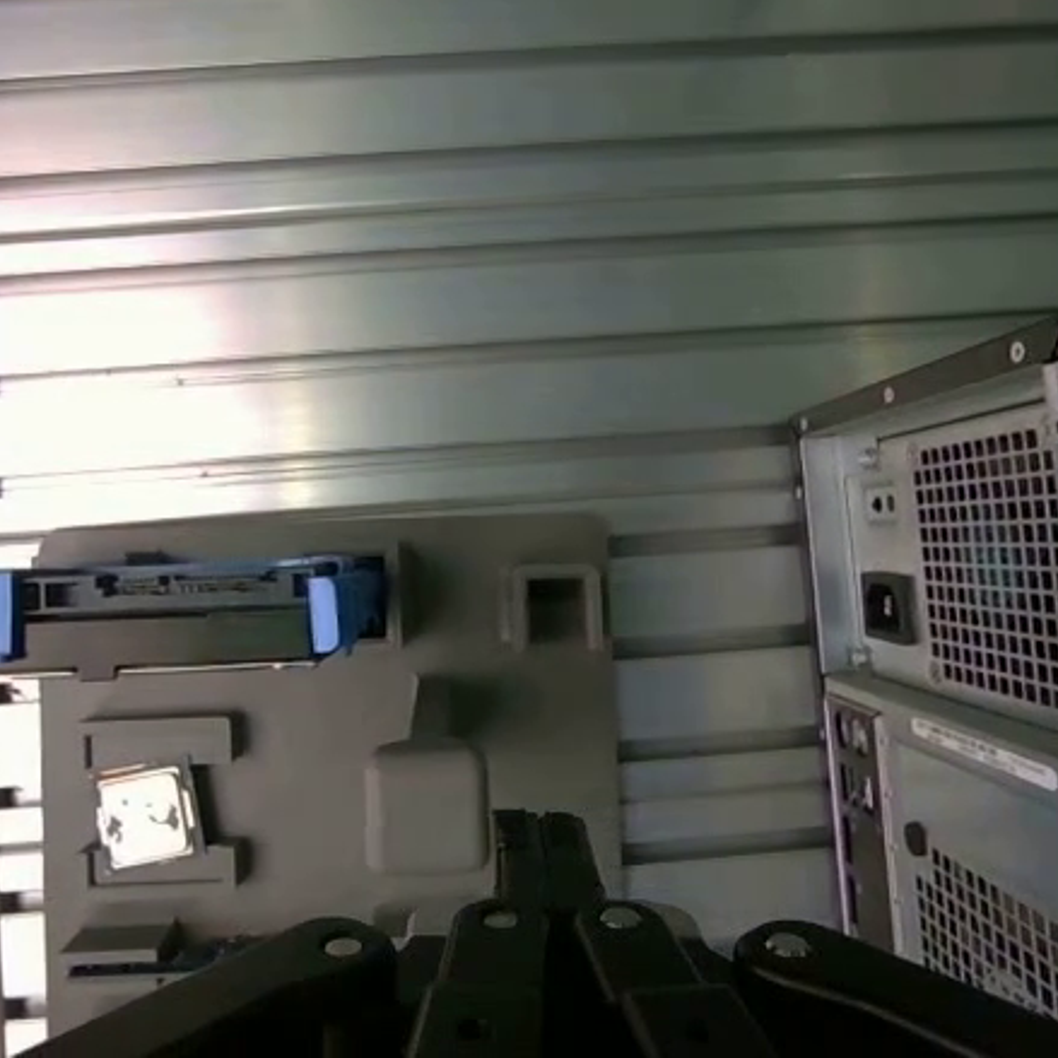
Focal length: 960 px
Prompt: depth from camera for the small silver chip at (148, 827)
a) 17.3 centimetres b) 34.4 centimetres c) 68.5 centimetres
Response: b) 34.4 centimetres

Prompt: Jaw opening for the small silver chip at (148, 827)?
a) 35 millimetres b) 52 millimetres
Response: a) 35 millimetres

